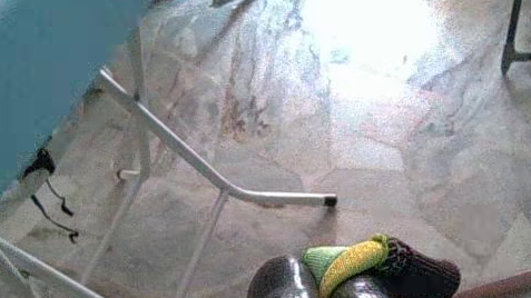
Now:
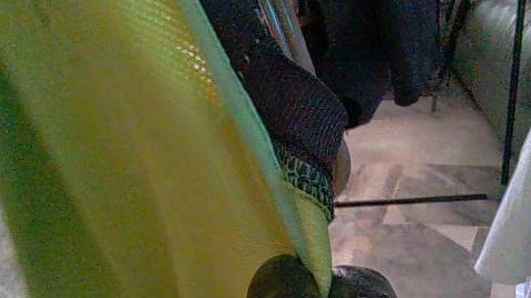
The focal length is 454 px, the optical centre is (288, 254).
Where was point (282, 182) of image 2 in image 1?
moved
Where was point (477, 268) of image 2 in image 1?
out of view
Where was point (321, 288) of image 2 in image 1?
on the gripper
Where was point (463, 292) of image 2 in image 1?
out of view
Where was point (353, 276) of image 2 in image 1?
on the gripper
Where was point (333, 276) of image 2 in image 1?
on the gripper
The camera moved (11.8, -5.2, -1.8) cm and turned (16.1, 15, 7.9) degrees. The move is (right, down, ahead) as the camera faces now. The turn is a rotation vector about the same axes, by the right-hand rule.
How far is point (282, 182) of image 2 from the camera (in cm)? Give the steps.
Same point in image 1: it moved, so can't triangulate
Estimated depth: about 8.2 cm
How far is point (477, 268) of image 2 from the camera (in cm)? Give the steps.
Same point in image 1: out of view, so can't triangulate
Estimated depth: about 73.1 cm
